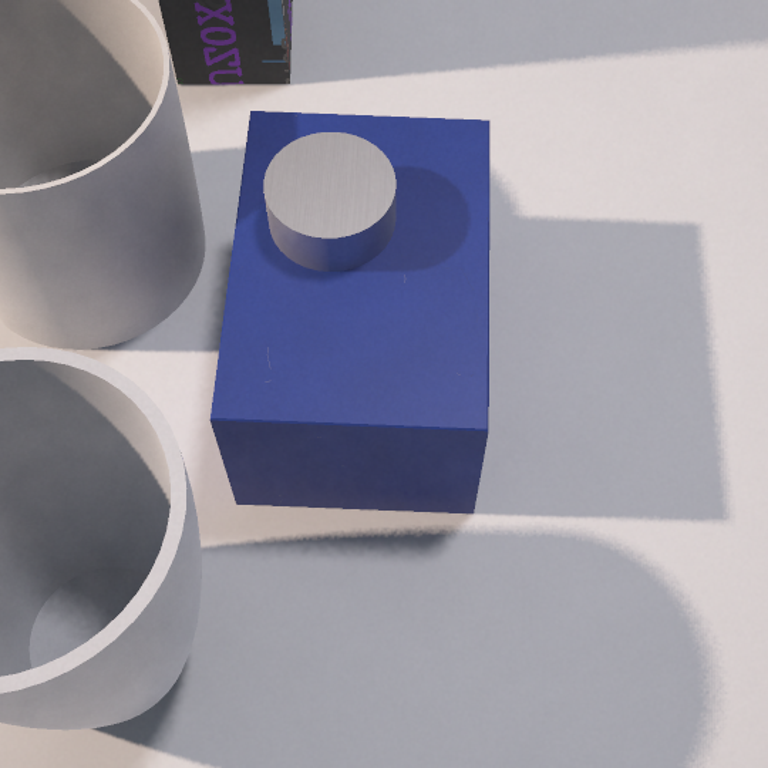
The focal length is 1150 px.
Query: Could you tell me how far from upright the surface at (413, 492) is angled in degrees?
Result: around 0°
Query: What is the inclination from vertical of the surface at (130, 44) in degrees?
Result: around 0°
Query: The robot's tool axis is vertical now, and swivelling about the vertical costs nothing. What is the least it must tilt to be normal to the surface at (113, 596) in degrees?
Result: around 0°
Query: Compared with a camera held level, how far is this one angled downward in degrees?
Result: around 62°
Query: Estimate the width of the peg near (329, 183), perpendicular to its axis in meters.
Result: around 0.04 m
